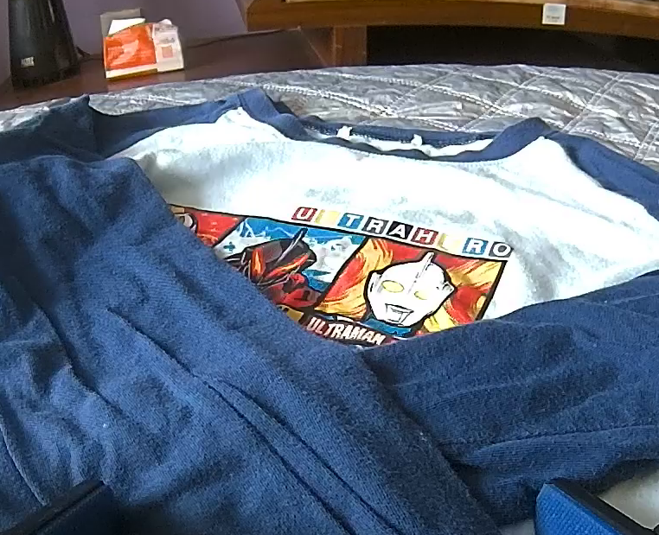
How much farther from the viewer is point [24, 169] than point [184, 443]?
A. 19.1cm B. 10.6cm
B
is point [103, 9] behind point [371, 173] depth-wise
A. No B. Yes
B
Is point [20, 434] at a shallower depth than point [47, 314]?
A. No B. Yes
B
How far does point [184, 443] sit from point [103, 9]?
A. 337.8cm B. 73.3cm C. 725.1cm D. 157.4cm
D
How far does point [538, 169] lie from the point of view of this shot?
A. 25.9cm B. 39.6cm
A
